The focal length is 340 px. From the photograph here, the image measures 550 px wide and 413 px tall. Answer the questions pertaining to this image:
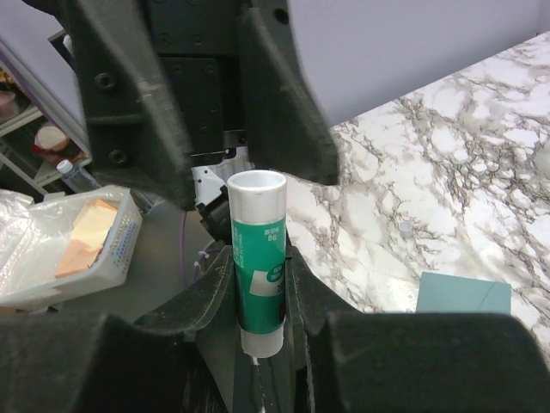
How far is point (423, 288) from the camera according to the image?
484 millimetres

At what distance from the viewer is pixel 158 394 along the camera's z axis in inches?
2.18

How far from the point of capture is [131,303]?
0.680 m

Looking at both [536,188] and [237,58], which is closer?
[237,58]

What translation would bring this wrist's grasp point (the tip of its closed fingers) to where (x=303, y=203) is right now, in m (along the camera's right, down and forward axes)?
(0.060, -0.029, 0.537)

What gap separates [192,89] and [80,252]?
2.469 ft

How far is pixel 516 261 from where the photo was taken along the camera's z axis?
0.460m

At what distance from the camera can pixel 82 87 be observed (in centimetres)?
12.9

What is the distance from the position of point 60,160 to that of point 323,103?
82.78 inches

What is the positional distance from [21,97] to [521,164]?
2.489 metres

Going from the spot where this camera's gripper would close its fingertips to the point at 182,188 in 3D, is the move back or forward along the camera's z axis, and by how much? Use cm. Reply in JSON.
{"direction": "back", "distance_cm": 6.3}

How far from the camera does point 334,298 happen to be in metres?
0.087

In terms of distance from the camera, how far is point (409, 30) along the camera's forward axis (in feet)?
2.411

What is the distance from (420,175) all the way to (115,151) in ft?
1.930

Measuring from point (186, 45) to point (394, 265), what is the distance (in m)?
0.464

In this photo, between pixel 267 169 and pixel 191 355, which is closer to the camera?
pixel 191 355

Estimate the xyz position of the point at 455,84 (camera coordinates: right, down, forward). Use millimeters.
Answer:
(401, -277, 751)

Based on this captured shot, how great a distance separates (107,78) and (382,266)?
48.5 centimetres

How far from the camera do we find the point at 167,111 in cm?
9.6

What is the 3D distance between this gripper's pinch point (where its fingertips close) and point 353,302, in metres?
0.401

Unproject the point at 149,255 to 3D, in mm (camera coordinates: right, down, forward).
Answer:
(-289, 105, 758)

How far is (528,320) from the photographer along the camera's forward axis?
1.348ft

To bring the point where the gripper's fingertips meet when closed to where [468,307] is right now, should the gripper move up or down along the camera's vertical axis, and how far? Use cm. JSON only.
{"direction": "down", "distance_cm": 11.2}

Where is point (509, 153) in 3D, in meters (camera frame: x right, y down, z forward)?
(0.403, -0.095, 0.580)

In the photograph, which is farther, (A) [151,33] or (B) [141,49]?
(A) [151,33]

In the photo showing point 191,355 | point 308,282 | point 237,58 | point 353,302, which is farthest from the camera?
point 353,302

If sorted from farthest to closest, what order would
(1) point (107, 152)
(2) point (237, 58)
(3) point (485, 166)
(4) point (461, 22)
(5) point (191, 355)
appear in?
(4) point (461, 22) > (3) point (485, 166) > (2) point (237, 58) > (1) point (107, 152) > (5) point (191, 355)
